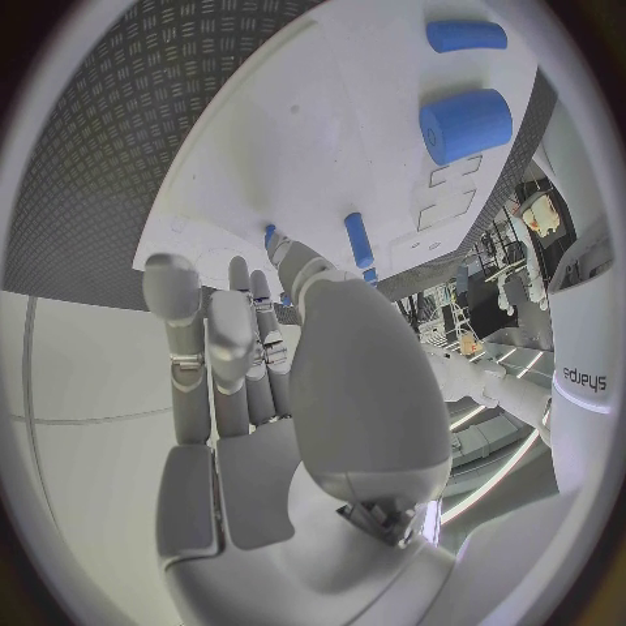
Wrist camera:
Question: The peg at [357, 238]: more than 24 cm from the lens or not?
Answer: No.

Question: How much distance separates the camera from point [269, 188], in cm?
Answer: 11.9 cm.

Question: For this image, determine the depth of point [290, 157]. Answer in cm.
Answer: 10.0 cm.

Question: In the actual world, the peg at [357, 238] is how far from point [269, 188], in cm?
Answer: 8.0 cm.

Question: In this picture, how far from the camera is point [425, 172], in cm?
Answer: 11.3 cm.

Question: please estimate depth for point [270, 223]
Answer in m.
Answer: 0.153 m.

